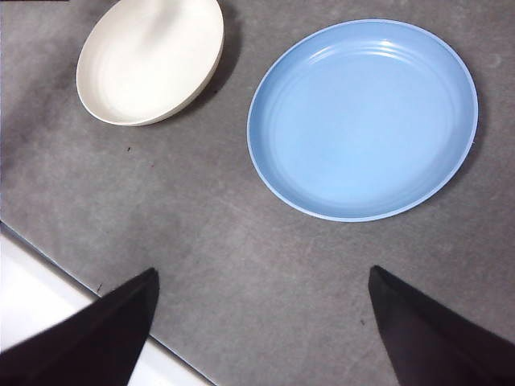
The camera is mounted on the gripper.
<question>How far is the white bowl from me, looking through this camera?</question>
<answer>18.0 inches</answer>
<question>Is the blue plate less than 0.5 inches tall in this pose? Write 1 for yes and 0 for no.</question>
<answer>0</answer>
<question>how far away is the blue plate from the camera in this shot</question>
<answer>13.6 inches</answer>
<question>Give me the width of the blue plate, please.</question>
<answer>7.8 inches</answer>
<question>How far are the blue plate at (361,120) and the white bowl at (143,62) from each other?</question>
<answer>11.2 inches</answer>
